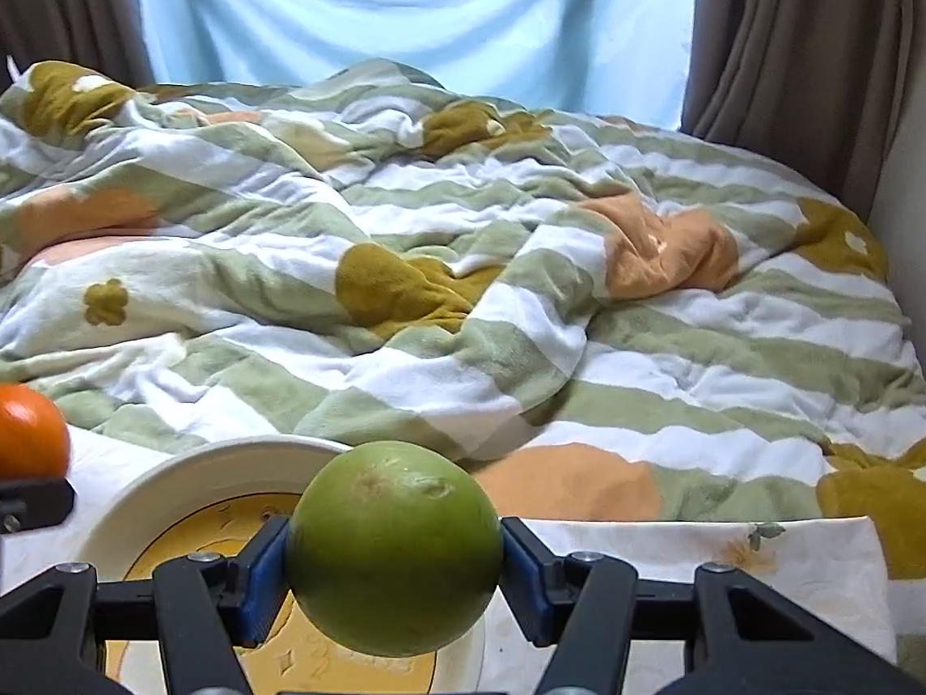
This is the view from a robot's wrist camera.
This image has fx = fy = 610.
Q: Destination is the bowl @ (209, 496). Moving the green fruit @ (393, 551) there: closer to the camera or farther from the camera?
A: farther
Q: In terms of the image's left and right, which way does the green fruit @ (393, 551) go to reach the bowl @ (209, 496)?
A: left
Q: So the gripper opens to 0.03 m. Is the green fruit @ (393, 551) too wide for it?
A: yes
